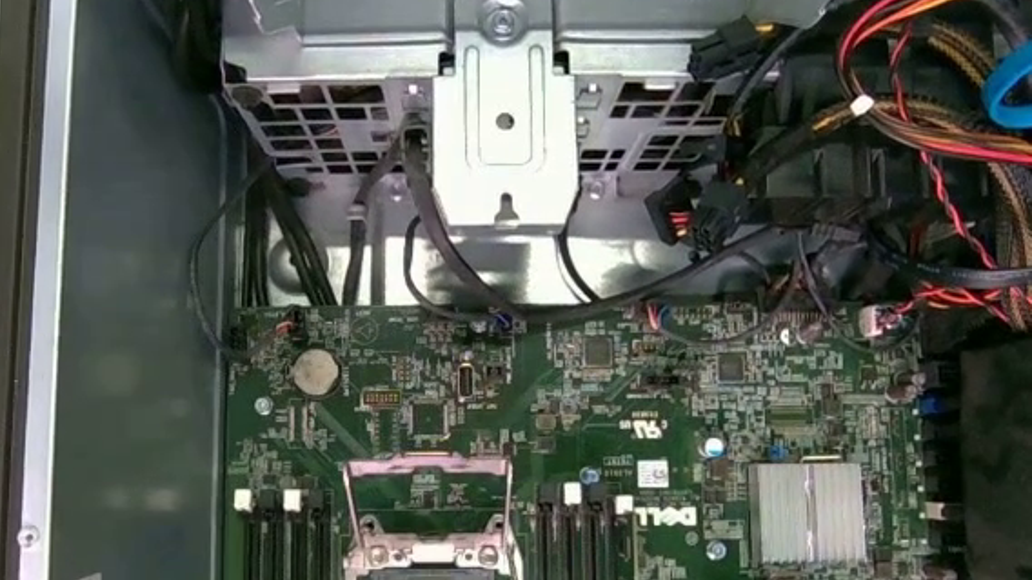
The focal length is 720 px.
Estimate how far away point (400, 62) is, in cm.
24.6
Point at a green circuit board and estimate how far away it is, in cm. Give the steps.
Pixel: (605, 408)
Endpoints: (225, 536), (925, 541)
Size in the image = √((925 - 225)² + (541 - 536)²) = 700 px
True size ≈ 30.0 cm
Depth = focal length · true size / size in the image = 720 · 30.0 / 700 = 30.9 cm
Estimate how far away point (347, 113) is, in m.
0.272
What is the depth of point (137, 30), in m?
0.222
